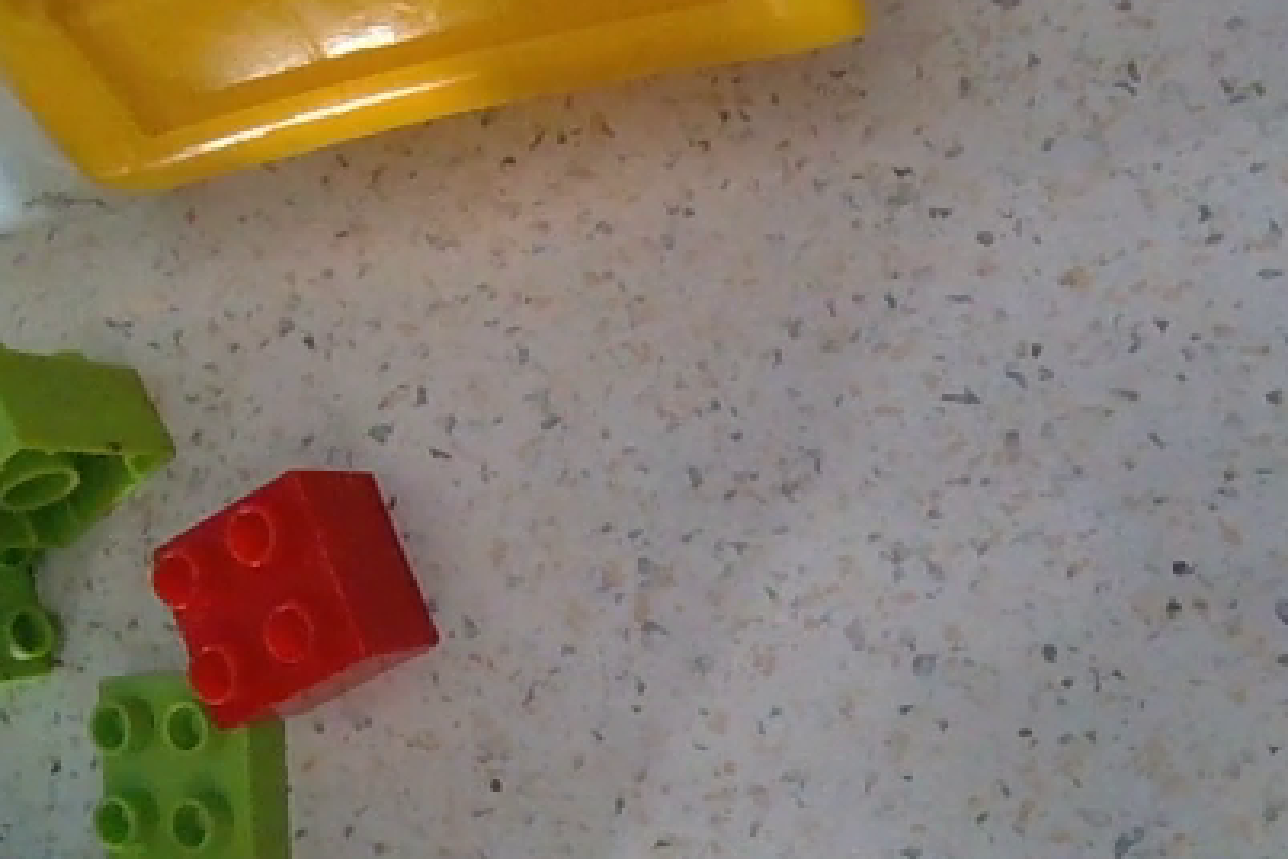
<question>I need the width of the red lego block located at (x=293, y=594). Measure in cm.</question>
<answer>3.6 cm</answer>
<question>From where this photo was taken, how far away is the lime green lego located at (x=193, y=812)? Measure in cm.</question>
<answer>20.8 cm</answer>
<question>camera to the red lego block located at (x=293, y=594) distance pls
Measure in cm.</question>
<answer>19.0 cm</answer>
